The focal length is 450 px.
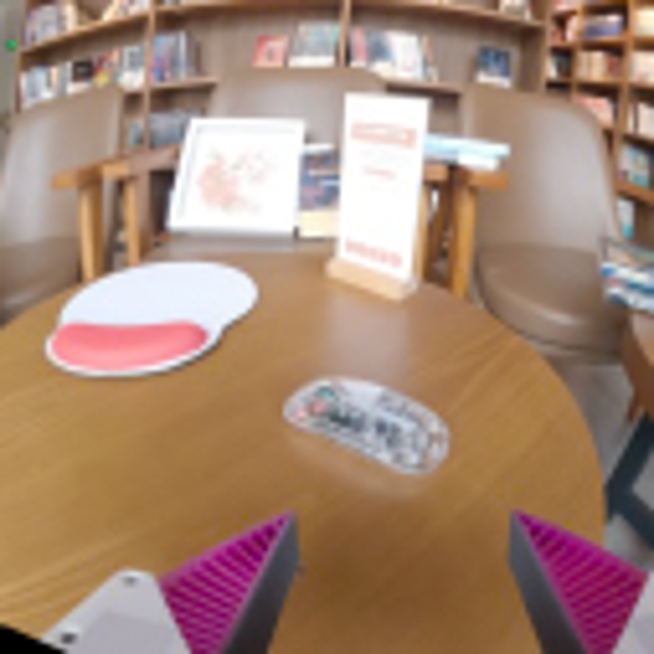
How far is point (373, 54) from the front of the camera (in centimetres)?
167.9

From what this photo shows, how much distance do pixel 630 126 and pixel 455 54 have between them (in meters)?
1.49

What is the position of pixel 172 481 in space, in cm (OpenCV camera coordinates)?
(-10.3, 9.6, 26.7)

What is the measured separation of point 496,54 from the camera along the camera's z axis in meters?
1.72

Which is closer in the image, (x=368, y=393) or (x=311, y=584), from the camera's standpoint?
(x=311, y=584)

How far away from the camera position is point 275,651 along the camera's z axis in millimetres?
172

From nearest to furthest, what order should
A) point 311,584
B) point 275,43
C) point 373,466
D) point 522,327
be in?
point 311,584, point 373,466, point 522,327, point 275,43

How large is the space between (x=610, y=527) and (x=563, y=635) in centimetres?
92.5

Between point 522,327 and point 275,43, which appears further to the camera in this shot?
point 275,43

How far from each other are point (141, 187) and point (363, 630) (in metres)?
0.93

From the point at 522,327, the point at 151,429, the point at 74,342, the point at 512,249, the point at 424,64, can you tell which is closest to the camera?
the point at 151,429

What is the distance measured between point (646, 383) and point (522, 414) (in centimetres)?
21.2

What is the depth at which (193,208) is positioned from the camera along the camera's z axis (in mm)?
1002

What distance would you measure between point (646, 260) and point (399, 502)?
565mm

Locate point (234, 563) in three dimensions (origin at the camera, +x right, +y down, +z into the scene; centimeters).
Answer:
(-2.9, 6.7, 11.6)

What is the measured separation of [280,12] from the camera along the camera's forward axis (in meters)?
1.81

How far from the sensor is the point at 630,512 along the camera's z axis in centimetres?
68.0

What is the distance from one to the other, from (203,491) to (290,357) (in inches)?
6.29

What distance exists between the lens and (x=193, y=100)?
79.64 inches

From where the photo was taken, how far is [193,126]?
1.01m

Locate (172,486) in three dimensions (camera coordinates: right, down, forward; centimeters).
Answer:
(-10.2, 9.9, 26.3)

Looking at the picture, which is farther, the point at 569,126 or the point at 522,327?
the point at 569,126

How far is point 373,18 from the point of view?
179.6 centimetres
